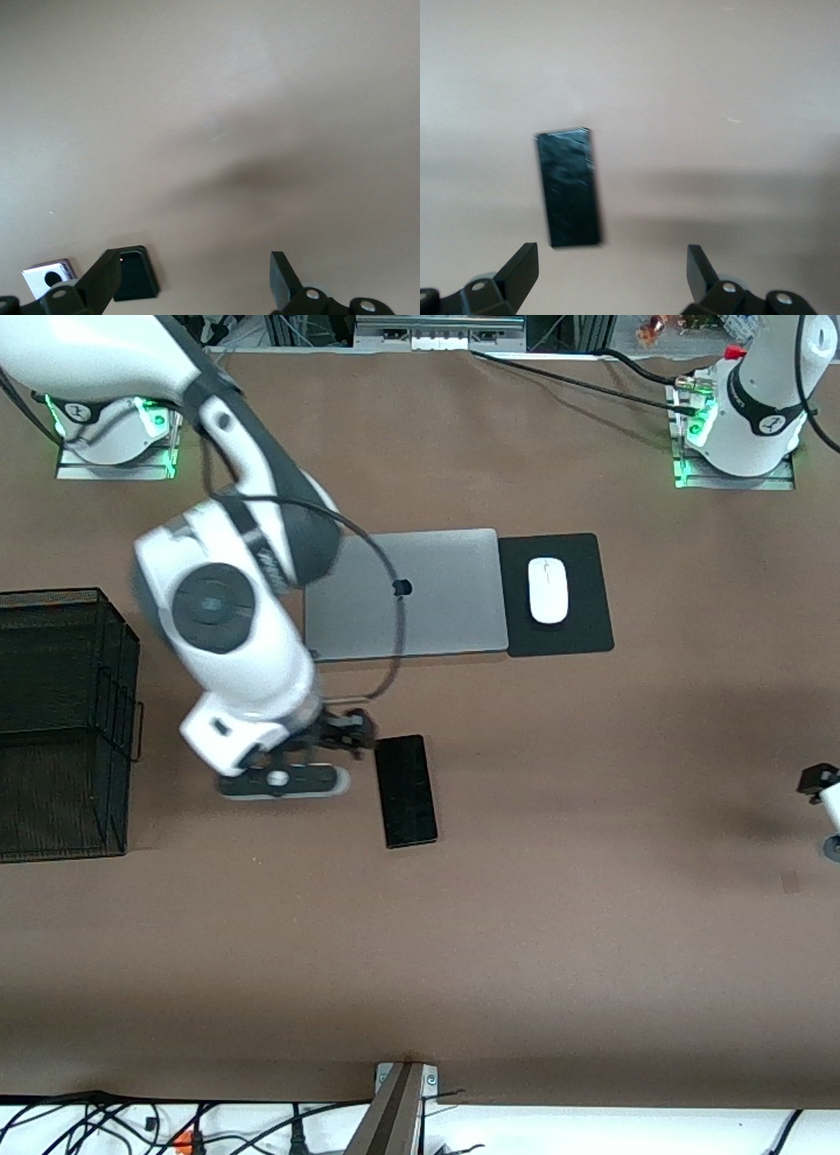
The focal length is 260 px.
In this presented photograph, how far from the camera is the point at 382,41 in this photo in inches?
10.44

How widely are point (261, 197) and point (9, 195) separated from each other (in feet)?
1.237

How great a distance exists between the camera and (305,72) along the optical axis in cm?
28.3

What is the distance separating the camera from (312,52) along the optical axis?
27.7cm

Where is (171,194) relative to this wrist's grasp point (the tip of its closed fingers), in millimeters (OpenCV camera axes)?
(-45, -16, 182)

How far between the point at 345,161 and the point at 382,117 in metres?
0.063

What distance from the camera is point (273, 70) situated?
0.943ft

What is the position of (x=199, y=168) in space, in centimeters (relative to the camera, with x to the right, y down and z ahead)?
(-1.7, 1.0, 33.0)

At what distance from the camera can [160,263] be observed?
1.240ft

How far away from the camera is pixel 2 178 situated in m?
0.378

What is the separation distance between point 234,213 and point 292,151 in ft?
0.363

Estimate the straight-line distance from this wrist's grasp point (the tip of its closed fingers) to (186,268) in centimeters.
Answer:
23.3

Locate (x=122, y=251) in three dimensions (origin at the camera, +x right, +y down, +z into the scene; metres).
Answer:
(-0.131, 0.133, 0.369)

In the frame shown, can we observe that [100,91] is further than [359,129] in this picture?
Yes

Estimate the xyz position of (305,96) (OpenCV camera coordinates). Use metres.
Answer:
(0.107, -0.074, 0.290)

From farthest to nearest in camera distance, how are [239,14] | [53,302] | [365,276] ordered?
[365,276], [239,14], [53,302]

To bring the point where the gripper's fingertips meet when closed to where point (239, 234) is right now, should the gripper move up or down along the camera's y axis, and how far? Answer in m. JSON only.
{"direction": "down", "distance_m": 0.039}

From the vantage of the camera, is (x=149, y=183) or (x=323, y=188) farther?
(x=149, y=183)

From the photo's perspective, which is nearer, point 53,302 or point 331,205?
point 53,302

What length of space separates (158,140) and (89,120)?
0.320 ft

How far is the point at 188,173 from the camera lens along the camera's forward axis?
33.4 centimetres

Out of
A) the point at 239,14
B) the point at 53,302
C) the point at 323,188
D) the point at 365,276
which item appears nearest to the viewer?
the point at 53,302

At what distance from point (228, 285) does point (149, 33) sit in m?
0.353

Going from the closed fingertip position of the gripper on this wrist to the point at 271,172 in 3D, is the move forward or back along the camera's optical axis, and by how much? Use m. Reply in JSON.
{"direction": "forward", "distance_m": 0.155}

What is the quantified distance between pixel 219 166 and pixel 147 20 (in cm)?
19.2

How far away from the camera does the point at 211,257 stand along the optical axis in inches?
14.26

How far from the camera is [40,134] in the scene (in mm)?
350
